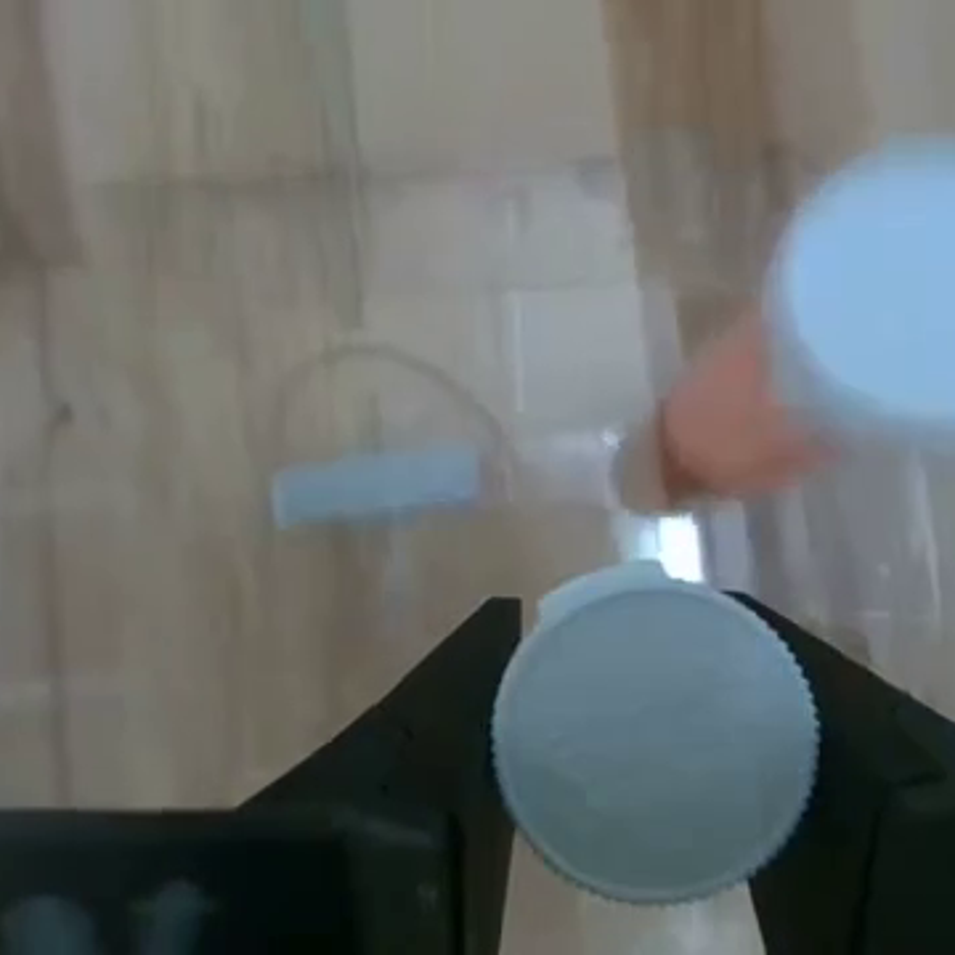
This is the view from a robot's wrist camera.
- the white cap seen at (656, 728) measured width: 1.0 inches.
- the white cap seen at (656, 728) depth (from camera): 2.7 inches.
